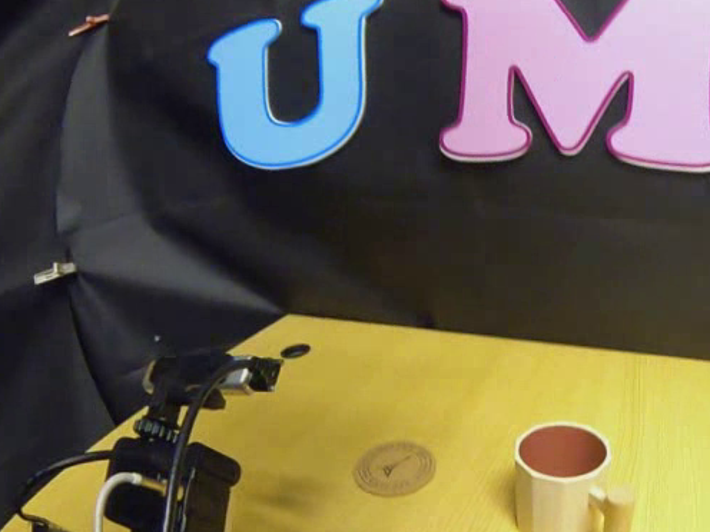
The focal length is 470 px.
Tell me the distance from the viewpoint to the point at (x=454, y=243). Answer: I'd estimate 65.4 centimetres.
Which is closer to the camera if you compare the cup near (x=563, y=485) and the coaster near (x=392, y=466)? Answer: Closer: the cup
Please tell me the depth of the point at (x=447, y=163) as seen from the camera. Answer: It's 60.4 centimetres away.
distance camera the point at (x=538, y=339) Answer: 64.7 centimetres from the camera.
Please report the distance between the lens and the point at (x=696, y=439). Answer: Looks like 35.2 centimetres.
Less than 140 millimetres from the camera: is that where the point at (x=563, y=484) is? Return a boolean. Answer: false
